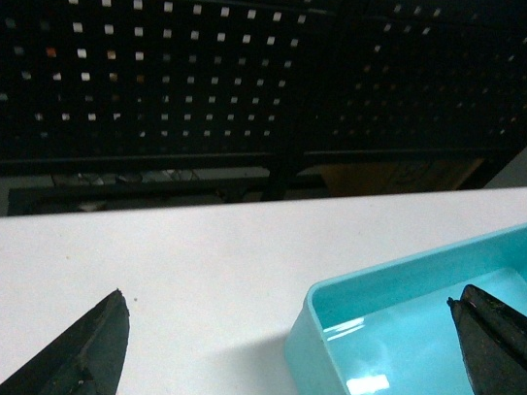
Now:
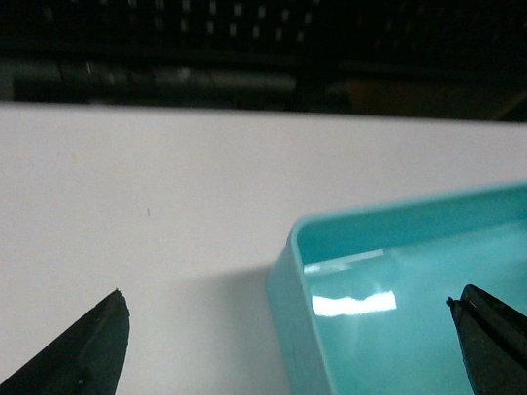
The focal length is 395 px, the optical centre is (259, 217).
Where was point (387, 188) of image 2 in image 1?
[365, 256]
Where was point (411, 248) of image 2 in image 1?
[393, 307]
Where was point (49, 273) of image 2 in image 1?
hidden
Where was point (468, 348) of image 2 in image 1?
on the gripper
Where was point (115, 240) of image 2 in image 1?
hidden
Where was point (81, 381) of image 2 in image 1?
on the gripper
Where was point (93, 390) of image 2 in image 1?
on the gripper
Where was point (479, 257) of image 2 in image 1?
hidden
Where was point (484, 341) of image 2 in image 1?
on the gripper
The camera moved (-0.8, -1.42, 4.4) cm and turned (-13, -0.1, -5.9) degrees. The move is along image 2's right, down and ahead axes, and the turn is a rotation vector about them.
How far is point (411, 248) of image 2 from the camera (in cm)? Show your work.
In image 1: (393, 307)
Lens distortion: small
Corrected for the turn = (393, 307) rotated by (13, 0.1, 5.9) degrees = (385, 229)
Shift in x = 385 - 411 = -26 px
Pixels from centre = 385 - 259 = 126 px
Depth = (focal length · move right - pixels from centre · move ahead) / shift = (395 · (-0.8) - 126 · 4.4) / (-26) = (-316 - 554.4) / (-26) = -870.4 / (-26) = 33.5 cm
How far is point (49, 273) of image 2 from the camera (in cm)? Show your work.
In image 1: hidden, so can't triangulate
Estimated depth ≈ 26.3 cm
